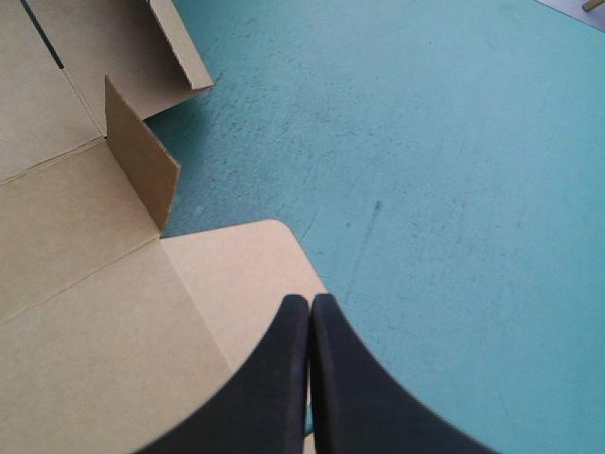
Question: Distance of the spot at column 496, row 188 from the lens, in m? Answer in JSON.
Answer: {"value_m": 0.48}

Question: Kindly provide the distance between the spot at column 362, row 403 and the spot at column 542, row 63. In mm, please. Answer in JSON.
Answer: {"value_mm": 595}

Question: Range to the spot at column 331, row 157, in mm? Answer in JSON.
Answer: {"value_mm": 451}

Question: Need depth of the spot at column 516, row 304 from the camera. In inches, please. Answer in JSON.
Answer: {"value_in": 17}

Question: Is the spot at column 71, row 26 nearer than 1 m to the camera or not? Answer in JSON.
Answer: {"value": true}

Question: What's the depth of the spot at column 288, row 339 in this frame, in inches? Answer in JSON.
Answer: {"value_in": 4}

